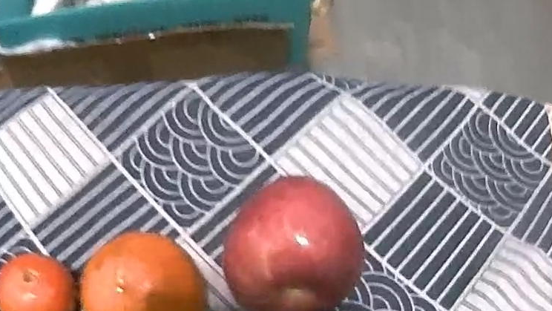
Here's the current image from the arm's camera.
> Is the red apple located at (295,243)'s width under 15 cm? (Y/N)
Y
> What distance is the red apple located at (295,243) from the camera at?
20.2 cm
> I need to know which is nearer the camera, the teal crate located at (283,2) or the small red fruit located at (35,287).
The small red fruit
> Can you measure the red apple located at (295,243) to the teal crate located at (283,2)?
32.4 cm
